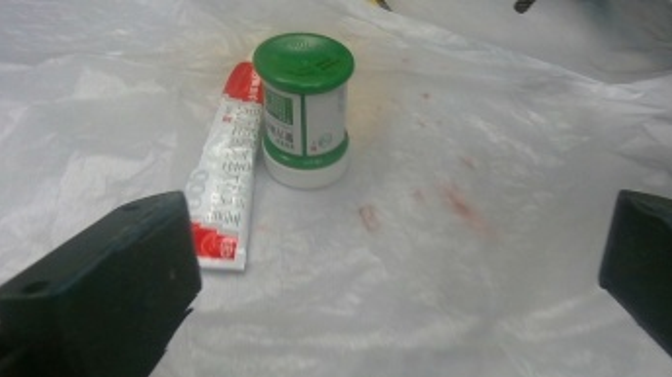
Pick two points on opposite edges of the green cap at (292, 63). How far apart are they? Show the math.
Actual span ≈ 3.8 cm
Edges: (254, 63), (354, 63)
Apparent span = 354 - 254 = 100 px
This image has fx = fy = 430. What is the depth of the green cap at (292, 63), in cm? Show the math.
Depth = focal length · actual span / apparent span = 430 · 3.8 / 100 = 16.3 cm
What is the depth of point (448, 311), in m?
0.17
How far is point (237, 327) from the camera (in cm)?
15.0
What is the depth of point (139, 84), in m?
0.21
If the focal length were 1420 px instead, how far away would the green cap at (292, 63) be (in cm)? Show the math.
Depth = focal length · actual span / apparent span = 1420 · 3.8 / 100 = 54.0 cm
